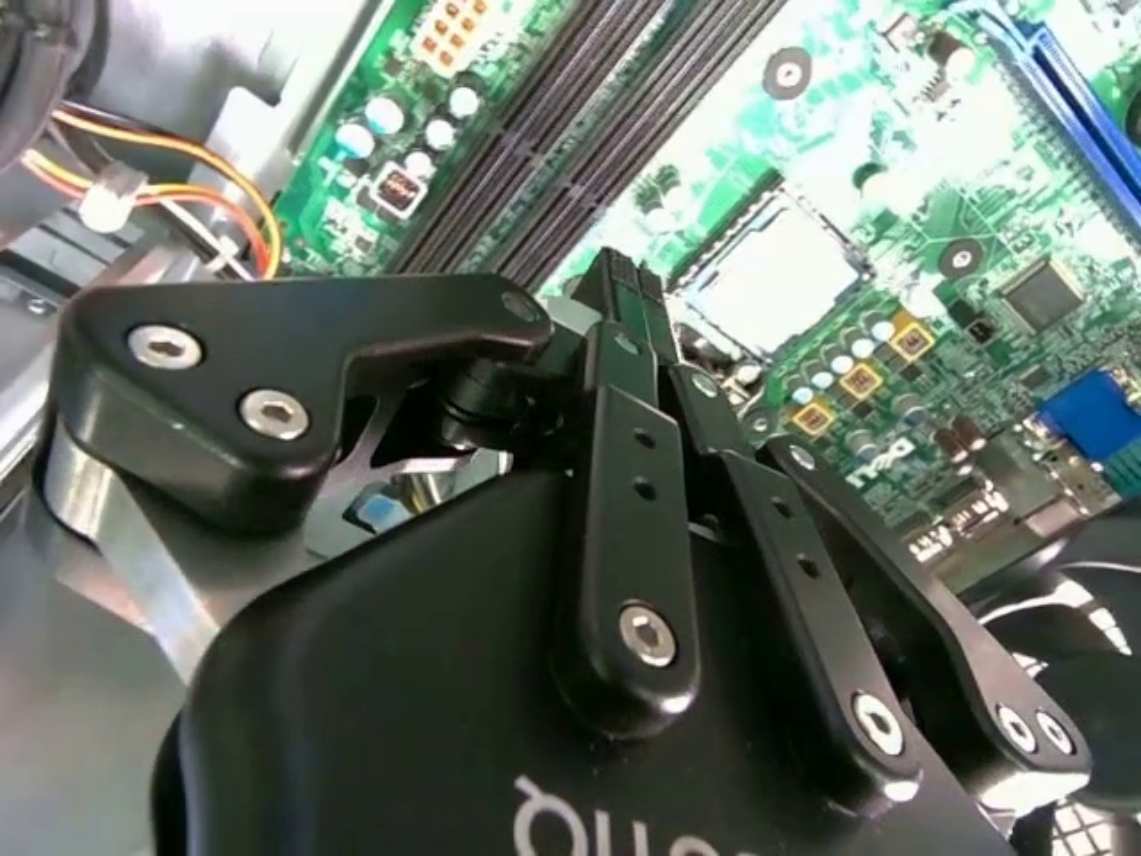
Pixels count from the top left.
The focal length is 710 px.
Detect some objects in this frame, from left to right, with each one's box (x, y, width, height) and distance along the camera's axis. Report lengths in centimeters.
- white plastic connector: [78, 162, 70, 72]; 15.1 cm
- green motherboard: [276, 0, 865, 535]; 18.7 cm

